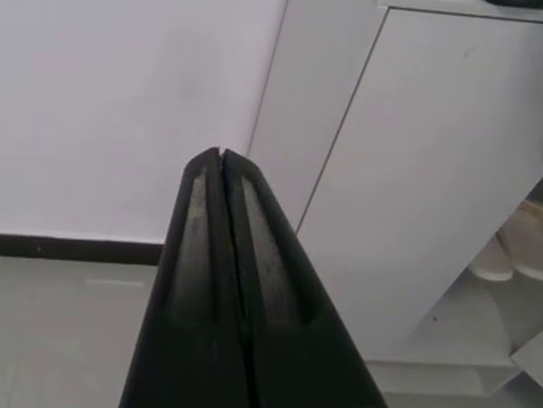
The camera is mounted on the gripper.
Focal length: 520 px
> What is the depth value of point (490, 307) (centimetres)? A rough figure will do. Digits only.
86
> Estimate depth: point (436, 7). Report lengths in centimetres. A rough figure will do. Digits only.
36
> Find the distance between point (49, 55) and the camera. Report lengths in centimetres. A rough figure will do. Digits only.
58
> I need to know: is point (197, 7) nearer the camera than point (452, 161) is? (Y/N)
N.
> Does point (273, 98) lie farther from the camera than point (480, 309)? (Y/N)
N.
> Find the real distance, not the image one, between point (49, 55) and point (436, 7). Report lengths in centimetres. A rough figure will do. Digits only.
44
